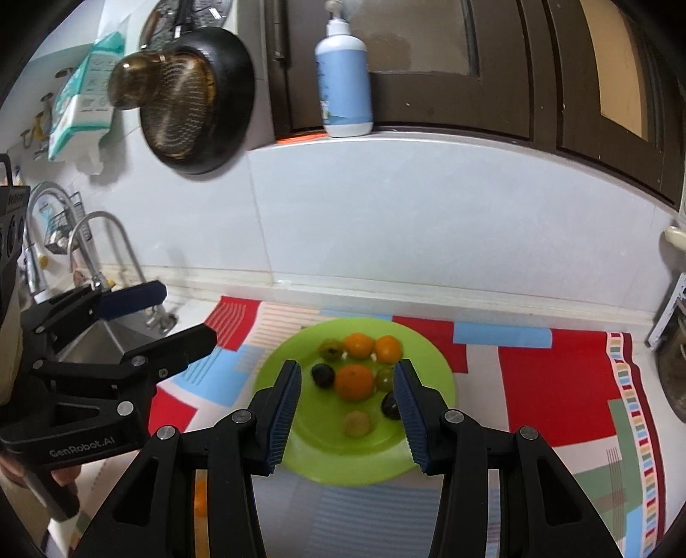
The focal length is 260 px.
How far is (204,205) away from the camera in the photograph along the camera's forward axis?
1.155 feet

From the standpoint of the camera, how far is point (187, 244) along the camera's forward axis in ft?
1.346

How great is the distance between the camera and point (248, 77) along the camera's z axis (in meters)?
0.214

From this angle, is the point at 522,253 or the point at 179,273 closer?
the point at 522,253

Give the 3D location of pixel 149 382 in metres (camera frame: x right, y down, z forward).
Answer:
(-0.085, 0.038, 0.086)

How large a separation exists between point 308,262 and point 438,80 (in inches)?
12.29

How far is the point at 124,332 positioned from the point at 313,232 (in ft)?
1.556

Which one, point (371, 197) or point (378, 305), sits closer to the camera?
point (371, 197)

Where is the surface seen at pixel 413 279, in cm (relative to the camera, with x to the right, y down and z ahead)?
(8.9, -2.1, 34.2)

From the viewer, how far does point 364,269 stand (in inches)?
13.93

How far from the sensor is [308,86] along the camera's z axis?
27.6cm

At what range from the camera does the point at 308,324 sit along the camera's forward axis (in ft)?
1.215

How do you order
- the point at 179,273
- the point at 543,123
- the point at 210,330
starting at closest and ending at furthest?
1. the point at 210,330
2. the point at 543,123
3. the point at 179,273

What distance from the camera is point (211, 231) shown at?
0.379m

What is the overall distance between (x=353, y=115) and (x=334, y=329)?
26.6cm

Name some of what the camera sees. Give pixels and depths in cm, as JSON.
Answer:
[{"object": "large orange", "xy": [354, 381], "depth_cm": 25.9}, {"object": "black pan", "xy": [202, 107], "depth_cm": 21.7}, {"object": "steel faucet", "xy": [131, 250], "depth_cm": 32.4}]

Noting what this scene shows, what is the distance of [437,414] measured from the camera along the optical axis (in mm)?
78

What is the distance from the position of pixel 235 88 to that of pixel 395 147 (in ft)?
0.656
